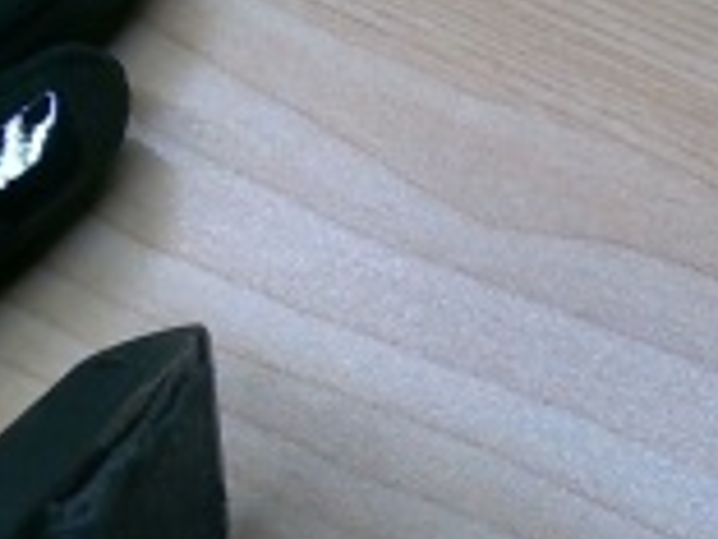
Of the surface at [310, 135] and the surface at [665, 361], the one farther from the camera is the surface at [310, 135].
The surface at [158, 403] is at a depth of 7.9 centimetres.
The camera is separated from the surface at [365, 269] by 12.1 centimetres.
